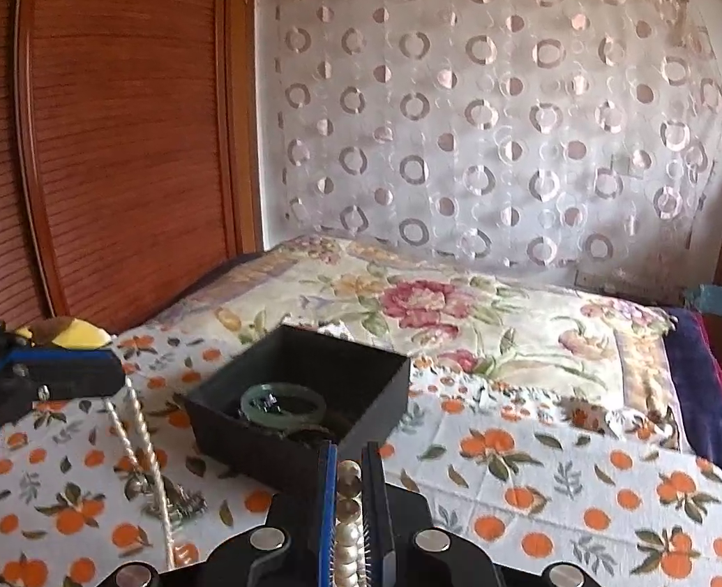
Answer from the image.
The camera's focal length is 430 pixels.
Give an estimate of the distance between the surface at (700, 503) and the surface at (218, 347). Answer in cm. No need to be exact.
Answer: ~49 cm
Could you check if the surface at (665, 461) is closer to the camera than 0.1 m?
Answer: No.
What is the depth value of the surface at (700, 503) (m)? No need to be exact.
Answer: About 0.23 m from the camera.
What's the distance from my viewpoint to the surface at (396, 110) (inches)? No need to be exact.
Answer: The depth is 78 in.
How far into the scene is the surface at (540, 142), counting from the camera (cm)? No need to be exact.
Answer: It's roughly 179 cm from the lens.
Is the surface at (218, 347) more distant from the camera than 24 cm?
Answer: Yes.
